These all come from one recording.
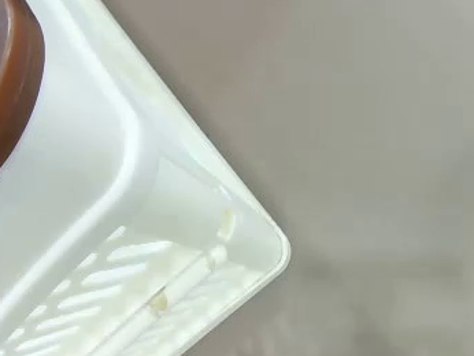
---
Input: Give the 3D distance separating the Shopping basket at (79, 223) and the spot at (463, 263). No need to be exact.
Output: ~19 centimeters.
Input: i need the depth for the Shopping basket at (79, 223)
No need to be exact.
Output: ~9 centimeters.
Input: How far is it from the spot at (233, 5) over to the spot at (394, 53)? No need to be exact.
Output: ~10 centimeters.
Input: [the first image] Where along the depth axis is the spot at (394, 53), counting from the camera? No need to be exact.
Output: ~26 centimeters.
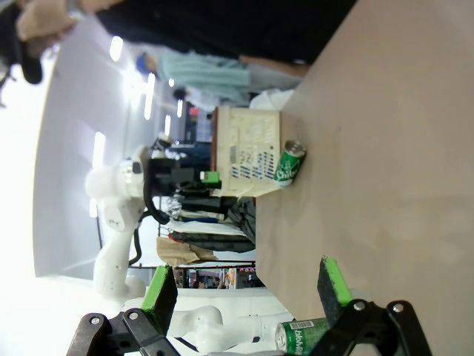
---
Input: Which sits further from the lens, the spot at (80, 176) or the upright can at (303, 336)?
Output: The spot at (80, 176).
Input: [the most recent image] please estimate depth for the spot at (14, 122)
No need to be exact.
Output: ~167 centimeters.
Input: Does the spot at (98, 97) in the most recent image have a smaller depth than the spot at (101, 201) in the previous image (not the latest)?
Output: No.
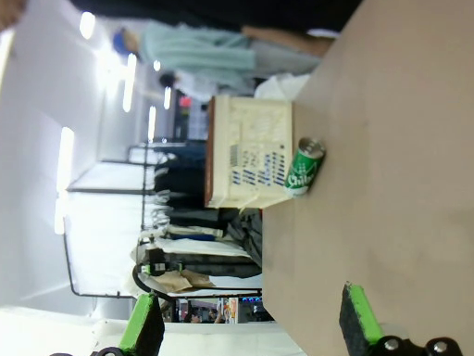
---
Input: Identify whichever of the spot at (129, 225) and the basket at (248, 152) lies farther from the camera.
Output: The spot at (129, 225).
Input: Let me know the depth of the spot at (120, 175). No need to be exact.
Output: ~254 centimeters.
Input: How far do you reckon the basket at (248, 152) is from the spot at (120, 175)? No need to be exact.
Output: ~196 centimeters.
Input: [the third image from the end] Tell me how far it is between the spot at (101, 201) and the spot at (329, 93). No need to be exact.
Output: ~20 centimeters.
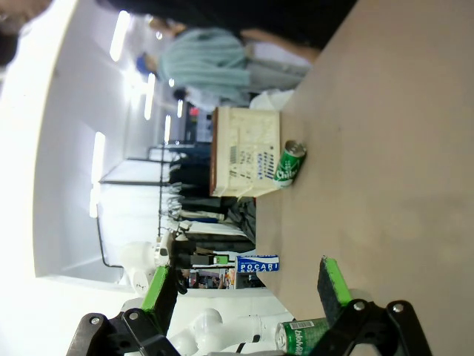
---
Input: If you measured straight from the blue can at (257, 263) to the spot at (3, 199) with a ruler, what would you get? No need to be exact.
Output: ~214 centimeters.
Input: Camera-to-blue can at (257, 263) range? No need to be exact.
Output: ~80 centimeters.
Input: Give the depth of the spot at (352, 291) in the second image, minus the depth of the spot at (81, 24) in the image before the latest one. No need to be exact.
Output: -293 centimeters.
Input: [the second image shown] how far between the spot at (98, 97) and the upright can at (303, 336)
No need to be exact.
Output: ~348 centimeters.
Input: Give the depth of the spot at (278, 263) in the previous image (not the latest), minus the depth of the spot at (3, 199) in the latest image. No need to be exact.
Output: -66 centimeters.
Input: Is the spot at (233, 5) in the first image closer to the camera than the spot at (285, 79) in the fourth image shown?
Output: Yes.
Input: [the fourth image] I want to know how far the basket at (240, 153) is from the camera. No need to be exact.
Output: ~81 centimeters.
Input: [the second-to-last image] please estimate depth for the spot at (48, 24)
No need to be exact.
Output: ~265 centimeters.
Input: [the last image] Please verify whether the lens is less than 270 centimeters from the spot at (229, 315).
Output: Yes.
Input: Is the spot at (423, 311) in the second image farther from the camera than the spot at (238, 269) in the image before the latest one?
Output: No.
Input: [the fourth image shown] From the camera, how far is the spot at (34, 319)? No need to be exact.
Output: ~150 centimeters.
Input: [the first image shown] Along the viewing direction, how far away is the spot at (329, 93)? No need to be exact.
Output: ~27 centimeters.
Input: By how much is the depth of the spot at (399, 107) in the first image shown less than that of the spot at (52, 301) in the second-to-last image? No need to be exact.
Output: 225 centimeters.
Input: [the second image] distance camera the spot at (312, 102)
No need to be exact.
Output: ~58 centimeters.
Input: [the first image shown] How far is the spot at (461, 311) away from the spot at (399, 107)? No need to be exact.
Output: ~11 centimeters.
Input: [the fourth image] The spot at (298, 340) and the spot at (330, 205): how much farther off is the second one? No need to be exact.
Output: ~18 centimeters.
